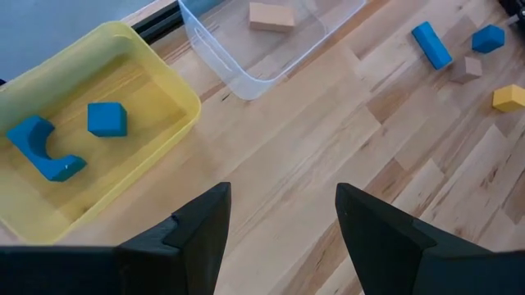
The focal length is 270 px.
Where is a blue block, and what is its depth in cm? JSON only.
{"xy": [423, 33], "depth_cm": 41.1}
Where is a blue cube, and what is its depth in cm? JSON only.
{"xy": [107, 113], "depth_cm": 26.7}
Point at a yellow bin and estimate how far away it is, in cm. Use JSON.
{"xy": [108, 69], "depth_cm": 29.8}
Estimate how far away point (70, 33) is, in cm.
109.6
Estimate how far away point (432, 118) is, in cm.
40.5
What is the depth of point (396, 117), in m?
0.389
